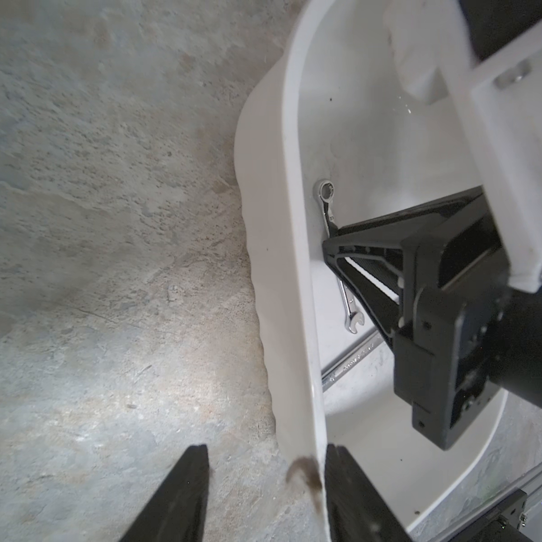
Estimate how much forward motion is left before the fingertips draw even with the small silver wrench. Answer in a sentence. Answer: Projected onto the approach axis, the distance from the fingertips to the small silver wrench comes to 110 mm.
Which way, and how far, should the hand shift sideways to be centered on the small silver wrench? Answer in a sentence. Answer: Taken left-right from the claw, the small silver wrench is located 29 mm right.
